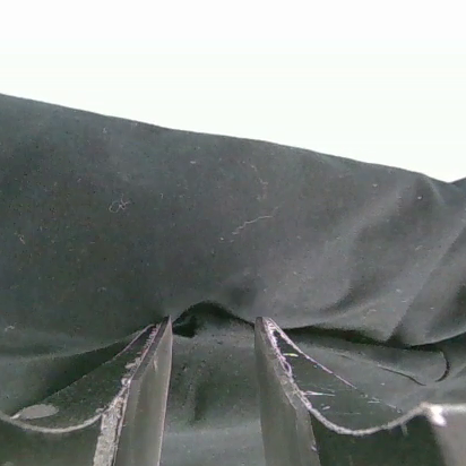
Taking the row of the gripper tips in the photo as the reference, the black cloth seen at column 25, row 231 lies above it.
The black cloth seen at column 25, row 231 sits 66mm from the gripper's fingertips.
